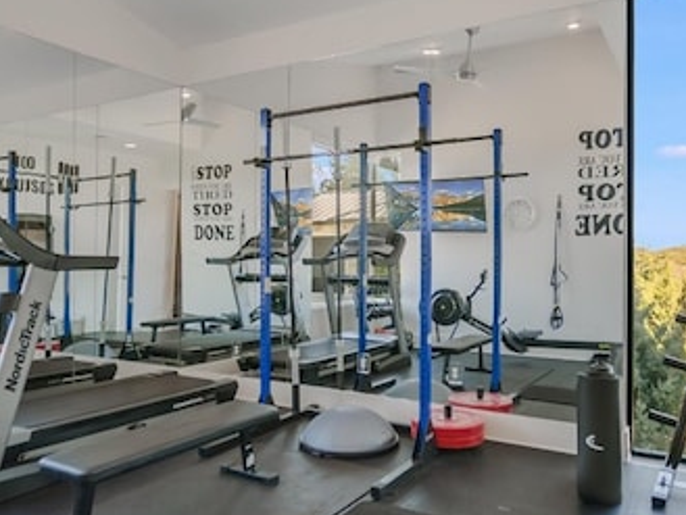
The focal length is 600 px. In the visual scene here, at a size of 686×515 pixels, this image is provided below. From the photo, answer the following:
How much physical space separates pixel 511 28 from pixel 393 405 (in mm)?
2940

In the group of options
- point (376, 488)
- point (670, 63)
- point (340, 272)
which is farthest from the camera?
point (340, 272)

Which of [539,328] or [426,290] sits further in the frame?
[539,328]

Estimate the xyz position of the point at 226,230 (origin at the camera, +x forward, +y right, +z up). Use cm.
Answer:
(601, -114, 27)

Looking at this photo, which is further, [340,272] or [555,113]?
[340,272]

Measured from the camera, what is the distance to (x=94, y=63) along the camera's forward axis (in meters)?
5.39

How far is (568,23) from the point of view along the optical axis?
4.17 metres

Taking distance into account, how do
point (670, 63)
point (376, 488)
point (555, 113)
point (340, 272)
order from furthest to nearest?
point (340, 272) > point (555, 113) > point (670, 63) > point (376, 488)

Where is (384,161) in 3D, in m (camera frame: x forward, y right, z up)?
(5.27, 0.37, 0.85)

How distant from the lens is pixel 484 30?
4.47 metres

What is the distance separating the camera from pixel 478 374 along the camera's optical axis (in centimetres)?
513

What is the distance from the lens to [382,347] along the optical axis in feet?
18.1

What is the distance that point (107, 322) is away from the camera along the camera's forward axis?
6.16m

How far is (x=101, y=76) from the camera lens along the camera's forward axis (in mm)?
5512

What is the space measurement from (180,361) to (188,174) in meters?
1.86

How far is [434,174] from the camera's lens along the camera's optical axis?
5163 millimetres

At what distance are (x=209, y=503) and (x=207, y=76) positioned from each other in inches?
168

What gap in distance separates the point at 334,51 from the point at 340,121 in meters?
0.61

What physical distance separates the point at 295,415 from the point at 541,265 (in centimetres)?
223

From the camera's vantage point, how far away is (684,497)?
3.17 m

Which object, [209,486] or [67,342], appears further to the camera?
[67,342]

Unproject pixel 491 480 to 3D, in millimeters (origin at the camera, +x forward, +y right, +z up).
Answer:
(3425, 849, -1270)

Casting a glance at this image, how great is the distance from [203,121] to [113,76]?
90cm
